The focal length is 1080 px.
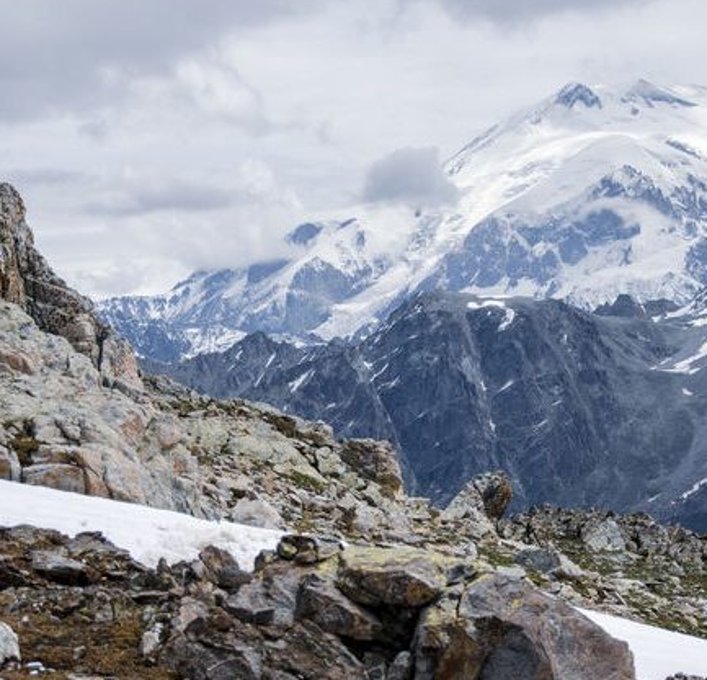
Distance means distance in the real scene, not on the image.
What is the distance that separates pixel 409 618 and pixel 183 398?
160 feet

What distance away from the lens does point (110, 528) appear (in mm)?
28195

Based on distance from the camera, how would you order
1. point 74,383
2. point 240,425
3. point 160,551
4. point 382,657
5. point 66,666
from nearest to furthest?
point 66,666 → point 382,657 → point 160,551 → point 74,383 → point 240,425

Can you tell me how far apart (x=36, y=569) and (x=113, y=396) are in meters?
23.3

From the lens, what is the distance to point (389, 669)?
20963 mm

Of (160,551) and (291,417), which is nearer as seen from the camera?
(160,551)

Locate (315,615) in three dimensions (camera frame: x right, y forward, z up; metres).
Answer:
(-0.76, 21.47, -5.44)

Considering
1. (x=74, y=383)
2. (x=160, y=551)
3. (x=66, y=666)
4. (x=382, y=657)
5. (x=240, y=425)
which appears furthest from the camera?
(x=240, y=425)

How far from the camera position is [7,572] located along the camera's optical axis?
70.9 ft

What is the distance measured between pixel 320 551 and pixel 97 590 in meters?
4.97

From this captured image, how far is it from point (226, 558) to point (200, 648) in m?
7.13

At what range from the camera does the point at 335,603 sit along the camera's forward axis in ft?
70.8

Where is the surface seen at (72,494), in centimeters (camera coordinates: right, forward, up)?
(-828, 3159, -455)

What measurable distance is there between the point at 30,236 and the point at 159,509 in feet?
116

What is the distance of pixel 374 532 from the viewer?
4726 cm

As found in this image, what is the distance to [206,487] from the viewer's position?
151ft

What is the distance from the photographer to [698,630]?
48.0 metres

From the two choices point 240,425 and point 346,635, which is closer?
point 346,635

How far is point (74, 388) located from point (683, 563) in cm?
4400

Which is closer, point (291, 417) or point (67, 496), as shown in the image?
point (67, 496)

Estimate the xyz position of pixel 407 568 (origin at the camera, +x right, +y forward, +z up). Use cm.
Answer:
(107, 2187, -457)

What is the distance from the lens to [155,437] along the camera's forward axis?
4329cm

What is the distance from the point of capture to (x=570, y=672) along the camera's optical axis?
66.2 ft
